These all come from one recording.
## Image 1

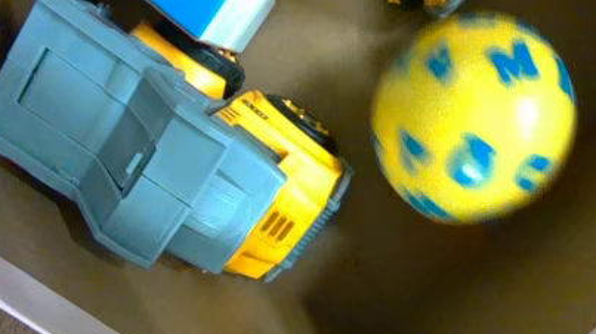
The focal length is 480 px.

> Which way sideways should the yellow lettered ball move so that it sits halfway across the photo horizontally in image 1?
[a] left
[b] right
a
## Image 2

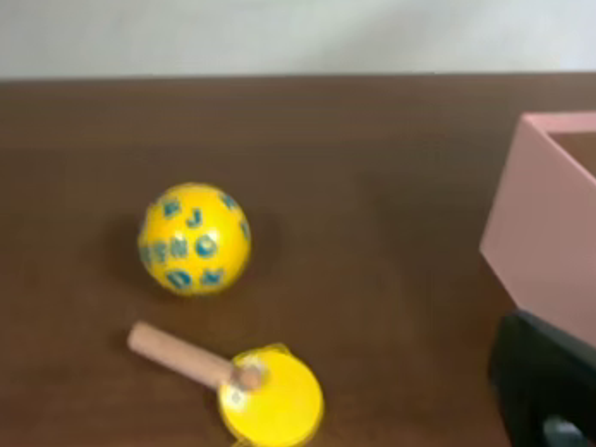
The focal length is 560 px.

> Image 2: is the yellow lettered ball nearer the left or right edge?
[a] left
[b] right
a
